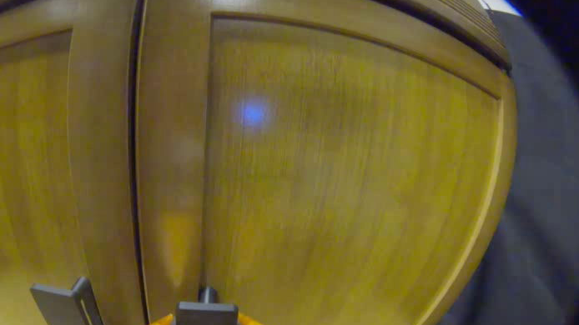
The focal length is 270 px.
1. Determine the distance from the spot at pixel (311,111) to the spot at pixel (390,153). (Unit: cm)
5.3
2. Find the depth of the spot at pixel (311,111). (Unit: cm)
13.0
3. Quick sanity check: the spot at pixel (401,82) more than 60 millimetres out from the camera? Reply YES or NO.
YES
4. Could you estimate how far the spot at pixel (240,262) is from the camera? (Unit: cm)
14.0
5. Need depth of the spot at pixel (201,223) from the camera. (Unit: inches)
4.8
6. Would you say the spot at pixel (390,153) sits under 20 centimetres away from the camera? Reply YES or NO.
YES
